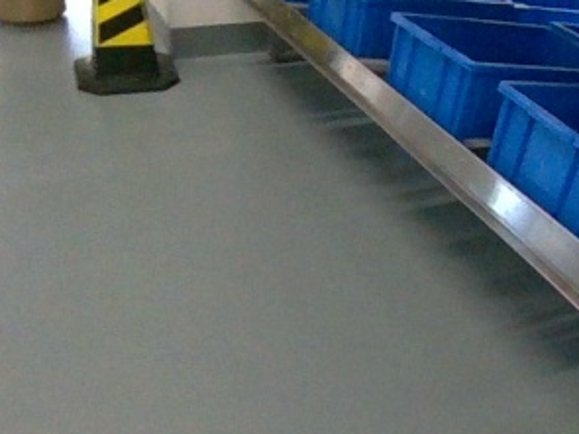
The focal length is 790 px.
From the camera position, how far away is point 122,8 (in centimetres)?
276.1

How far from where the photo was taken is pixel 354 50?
213.6cm

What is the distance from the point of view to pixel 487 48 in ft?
6.620

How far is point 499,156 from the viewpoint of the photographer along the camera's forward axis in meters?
1.559

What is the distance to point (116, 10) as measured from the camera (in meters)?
2.762

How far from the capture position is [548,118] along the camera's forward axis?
1.395 metres

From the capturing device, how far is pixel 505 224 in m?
1.494

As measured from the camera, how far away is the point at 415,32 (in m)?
1.801

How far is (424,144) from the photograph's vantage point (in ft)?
5.733
